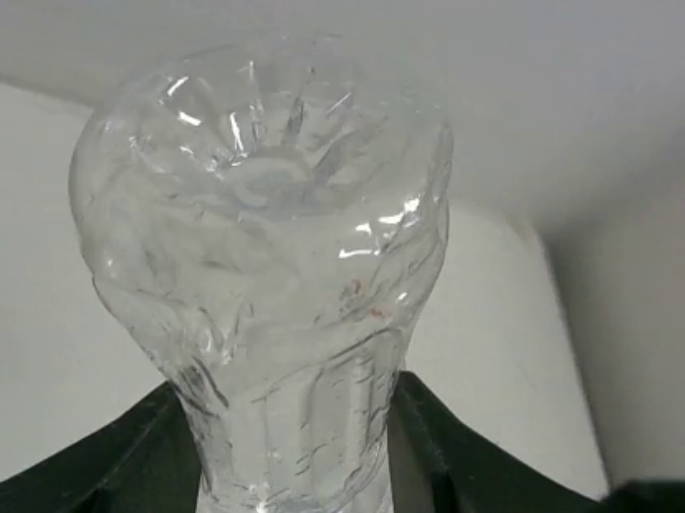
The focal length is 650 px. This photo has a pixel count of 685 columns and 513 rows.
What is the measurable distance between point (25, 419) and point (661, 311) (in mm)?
783

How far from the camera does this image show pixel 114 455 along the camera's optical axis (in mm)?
90

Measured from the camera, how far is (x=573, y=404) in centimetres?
88.9

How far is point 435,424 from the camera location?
0.344 ft

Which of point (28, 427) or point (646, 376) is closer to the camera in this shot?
point (28, 427)

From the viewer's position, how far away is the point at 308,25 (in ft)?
2.13

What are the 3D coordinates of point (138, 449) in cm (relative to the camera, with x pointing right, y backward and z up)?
(-3.1, -9.4, -2.9)

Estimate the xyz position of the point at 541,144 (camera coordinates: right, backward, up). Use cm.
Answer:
(25.8, -86.1, 14.3)

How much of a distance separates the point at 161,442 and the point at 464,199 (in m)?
0.87

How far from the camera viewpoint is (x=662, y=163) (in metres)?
0.91

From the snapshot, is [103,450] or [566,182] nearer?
[103,450]

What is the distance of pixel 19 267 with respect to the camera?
1.877ft

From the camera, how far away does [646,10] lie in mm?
694

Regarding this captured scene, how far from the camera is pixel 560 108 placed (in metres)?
0.81

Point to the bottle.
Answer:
(267, 323)

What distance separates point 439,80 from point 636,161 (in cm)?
35.5

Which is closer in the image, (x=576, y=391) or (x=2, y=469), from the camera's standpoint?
(x=2, y=469)

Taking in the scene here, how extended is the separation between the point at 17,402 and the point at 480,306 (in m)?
0.59
